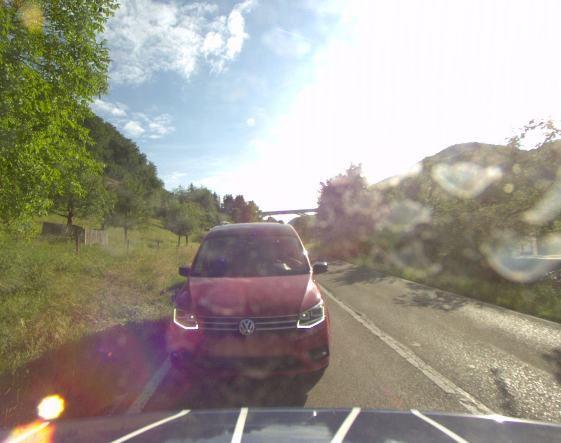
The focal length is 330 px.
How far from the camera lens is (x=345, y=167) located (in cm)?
3558

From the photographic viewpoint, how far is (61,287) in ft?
23.8

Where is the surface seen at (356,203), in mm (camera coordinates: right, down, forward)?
(6069, -1404, 28568)

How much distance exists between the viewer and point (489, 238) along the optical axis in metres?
11.7

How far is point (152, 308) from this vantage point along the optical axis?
7.51 metres

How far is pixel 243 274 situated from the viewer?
503 cm

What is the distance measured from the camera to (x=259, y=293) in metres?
3.68

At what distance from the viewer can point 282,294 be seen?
371 centimetres

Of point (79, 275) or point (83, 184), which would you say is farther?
point (83, 184)

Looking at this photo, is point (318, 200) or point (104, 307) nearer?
point (104, 307)

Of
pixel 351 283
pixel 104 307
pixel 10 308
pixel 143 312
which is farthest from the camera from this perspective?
pixel 351 283

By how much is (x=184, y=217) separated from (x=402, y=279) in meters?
24.2

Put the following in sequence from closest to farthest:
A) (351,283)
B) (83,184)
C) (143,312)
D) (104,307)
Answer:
1. (104,307)
2. (143,312)
3. (351,283)
4. (83,184)

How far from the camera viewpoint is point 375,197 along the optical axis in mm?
27797

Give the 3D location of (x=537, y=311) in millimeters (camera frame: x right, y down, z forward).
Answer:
(4810, 1738, 6784)

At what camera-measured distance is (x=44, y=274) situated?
717cm

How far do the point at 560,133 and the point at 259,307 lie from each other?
34.1ft

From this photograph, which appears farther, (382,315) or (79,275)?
(79,275)

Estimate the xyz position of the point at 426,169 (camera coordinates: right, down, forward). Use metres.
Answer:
(10.14, -3.59, 25.10)

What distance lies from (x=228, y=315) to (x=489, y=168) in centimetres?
2181

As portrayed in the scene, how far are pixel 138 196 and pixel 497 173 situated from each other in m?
23.0

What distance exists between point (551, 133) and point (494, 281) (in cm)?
447

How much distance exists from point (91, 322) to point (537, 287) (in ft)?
38.8
